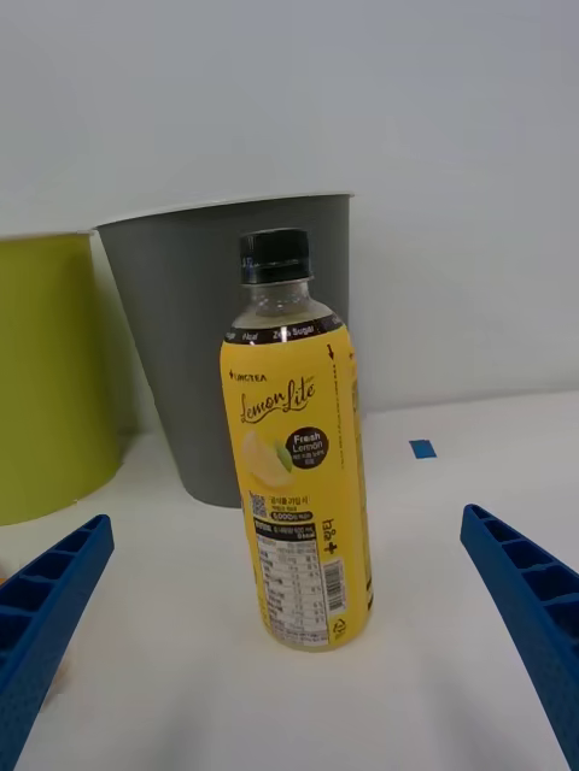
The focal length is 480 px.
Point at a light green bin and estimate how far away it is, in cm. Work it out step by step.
Pixel: (50, 375)
Endpoints: (68, 234), (68, 506)
Apparent span = 506 - 234 = 272 px
True span ≈ 23.4 cm
Depth = focal length * true span / apparent span = 480 * 23.4 / 272 = 41.3 cm
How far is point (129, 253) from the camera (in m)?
0.316
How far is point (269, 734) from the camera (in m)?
0.205
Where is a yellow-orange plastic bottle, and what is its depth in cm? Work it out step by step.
Pixel: (298, 470)
Endpoints: (231, 445), (360, 435)
Apparent span = sqrt((360 - 231)^2 + (445 - 435)^2) = 129 px
True span ≈ 5.9 cm
Depth = focal length * true span / apparent span = 480 * 5.9 / 129 = 22.0 cm
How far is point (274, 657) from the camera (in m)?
0.243
